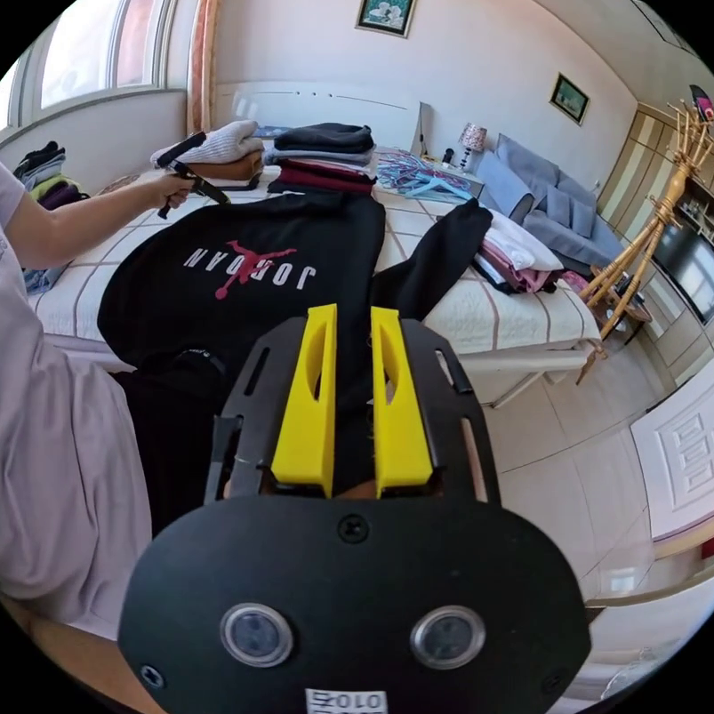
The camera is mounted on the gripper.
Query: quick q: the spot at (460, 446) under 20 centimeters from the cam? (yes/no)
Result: yes
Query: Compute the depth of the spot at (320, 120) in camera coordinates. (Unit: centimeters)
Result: 142.8 centimeters
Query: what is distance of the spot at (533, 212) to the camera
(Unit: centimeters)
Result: 156.0 centimeters
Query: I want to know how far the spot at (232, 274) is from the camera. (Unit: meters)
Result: 0.373 meters
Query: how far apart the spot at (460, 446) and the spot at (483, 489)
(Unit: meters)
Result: 0.014 meters
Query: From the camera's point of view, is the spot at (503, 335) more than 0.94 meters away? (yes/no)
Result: no
